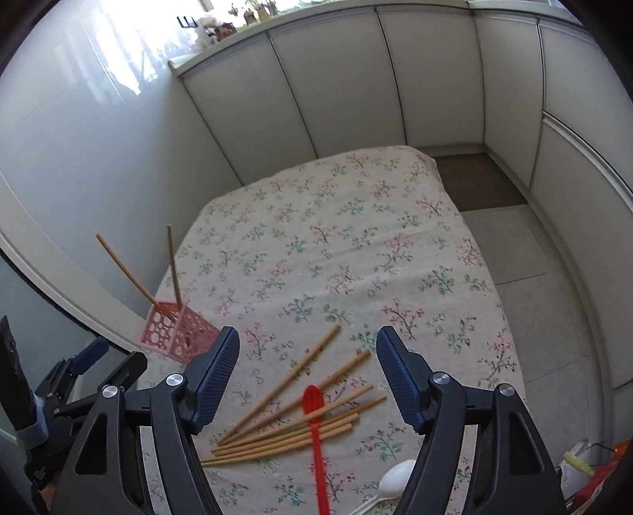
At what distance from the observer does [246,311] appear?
0.373 m

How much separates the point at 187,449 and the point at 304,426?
0.245 meters

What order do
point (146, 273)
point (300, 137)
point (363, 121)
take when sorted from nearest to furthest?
point (146, 273), point (363, 121), point (300, 137)

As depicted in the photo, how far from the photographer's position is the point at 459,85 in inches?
24.64

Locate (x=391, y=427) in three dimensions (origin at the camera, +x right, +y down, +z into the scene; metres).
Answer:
(0.091, 0.176, 0.215)

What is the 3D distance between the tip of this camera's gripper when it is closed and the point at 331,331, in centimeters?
18.6

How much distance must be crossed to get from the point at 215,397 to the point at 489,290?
334mm

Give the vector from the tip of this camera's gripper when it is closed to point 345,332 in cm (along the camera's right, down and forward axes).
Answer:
(4.6, 4.7, 17.4)

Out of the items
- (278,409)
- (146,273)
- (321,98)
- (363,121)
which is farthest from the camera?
(363,121)

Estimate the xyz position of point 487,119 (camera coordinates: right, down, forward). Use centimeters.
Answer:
(77.7, -64.4, 69.0)

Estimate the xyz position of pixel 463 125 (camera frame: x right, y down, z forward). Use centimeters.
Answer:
(67.9, -62.3, 76.7)

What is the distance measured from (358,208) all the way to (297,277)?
0.568ft

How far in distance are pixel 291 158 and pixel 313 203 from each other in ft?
2.111

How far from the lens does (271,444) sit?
236 millimetres

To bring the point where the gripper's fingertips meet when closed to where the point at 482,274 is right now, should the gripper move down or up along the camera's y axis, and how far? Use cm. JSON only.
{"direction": "up", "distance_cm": 2.7}

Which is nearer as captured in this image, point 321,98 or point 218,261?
point 218,261

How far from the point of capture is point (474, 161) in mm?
875

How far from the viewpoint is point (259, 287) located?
0.401 m

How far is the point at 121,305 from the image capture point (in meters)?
0.371

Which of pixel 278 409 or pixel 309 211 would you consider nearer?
pixel 278 409

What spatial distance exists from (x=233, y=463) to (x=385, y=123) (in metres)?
1.123

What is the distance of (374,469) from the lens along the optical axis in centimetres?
19.0

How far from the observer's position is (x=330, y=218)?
0.443 m

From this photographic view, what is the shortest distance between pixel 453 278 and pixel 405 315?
88 millimetres

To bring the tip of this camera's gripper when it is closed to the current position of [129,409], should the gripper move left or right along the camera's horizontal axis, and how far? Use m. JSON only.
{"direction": "left", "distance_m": 0.061}

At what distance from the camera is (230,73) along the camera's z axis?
0.685 meters

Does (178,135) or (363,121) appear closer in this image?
(178,135)
